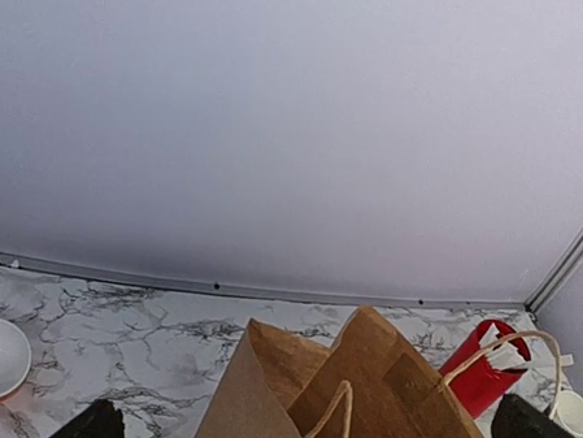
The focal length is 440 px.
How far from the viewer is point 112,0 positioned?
0.436 meters

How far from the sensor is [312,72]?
53.7 centimetres

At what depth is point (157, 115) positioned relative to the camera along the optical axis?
1.763 feet

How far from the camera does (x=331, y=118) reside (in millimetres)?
583

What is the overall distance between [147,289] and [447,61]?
56.3 cm

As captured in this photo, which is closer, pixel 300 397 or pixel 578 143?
pixel 300 397

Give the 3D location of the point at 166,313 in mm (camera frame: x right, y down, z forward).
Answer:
(-190, 145, 642)

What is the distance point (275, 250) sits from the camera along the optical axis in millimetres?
715

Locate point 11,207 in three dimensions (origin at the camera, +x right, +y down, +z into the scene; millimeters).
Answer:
(-430, -14, 579)

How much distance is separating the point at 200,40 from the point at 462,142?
417 mm

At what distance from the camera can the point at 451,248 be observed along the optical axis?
0.788 meters

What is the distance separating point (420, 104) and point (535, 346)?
60.9cm

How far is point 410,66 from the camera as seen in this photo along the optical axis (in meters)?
0.550

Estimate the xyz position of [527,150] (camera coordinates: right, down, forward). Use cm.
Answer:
(40.5, -11.5, 67.0)

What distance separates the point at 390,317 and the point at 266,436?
562 millimetres

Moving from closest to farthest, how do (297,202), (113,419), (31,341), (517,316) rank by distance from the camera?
1. (113,419)
2. (31,341)
3. (297,202)
4. (517,316)

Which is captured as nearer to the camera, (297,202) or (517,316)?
(297,202)

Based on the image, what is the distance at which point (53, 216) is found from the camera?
604 mm

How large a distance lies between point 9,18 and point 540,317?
3.933 feet

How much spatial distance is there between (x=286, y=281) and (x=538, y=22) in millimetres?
591

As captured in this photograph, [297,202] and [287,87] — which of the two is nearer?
[287,87]

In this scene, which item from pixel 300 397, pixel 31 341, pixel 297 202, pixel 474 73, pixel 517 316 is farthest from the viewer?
pixel 517 316

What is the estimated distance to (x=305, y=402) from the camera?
1.056 ft
